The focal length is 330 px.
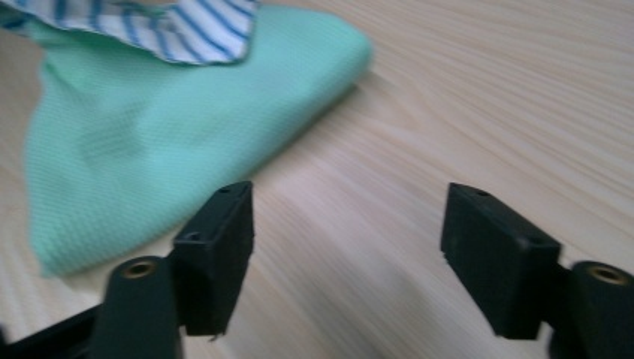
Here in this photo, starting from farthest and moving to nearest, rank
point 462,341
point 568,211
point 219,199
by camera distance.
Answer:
point 568,211 → point 462,341 → point 219,199

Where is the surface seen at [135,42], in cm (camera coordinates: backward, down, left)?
(-16.0, -6.8, 9.0)

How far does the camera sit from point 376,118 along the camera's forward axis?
0.170m

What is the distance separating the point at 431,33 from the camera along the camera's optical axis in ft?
0.683

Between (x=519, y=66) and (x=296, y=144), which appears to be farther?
(x=519, y=66)

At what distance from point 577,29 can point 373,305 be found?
0.715 ft

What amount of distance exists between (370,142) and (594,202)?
0.100 meters

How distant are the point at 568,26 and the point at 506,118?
100 millimetres

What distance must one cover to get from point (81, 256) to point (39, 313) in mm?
27

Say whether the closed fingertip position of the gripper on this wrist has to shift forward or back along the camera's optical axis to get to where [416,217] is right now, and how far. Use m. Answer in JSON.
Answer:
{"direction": "forward", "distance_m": 0.026}

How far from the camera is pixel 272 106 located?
146 mm

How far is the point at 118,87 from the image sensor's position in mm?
158

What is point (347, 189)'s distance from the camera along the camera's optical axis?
148mm

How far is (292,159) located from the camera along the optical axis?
159mm

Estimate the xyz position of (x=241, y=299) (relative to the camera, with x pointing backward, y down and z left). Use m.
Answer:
(-0.124, 0.046, 0.029)

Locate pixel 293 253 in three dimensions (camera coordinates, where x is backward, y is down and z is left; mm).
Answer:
(-133, 30, 9)

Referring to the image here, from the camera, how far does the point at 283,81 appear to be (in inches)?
6.04

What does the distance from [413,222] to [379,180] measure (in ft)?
0.081

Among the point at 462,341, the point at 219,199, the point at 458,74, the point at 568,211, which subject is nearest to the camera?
the point at 219,199

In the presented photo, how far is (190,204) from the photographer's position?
0.137 metres

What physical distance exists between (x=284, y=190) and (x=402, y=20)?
0.150 m

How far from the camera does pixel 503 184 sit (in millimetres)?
145

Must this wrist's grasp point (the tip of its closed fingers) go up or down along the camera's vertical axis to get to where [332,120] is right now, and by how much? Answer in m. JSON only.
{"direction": "up", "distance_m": 0.038}

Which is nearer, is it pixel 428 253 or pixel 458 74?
pixel 428 253

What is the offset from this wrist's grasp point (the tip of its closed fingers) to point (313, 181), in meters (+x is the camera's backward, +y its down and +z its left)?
(-0.039, -0.005, 0.010)

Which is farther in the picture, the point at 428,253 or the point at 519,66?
the point at 519,66

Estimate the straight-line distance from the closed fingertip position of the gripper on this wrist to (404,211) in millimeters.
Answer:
41
